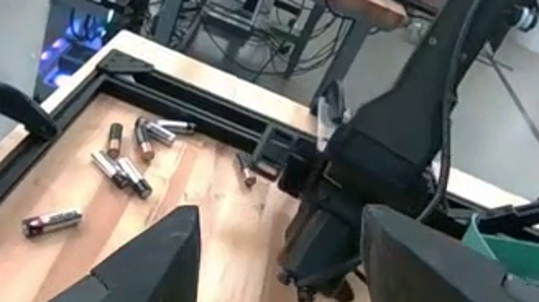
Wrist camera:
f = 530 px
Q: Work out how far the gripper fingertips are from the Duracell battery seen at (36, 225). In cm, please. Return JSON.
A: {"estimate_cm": 38.5}
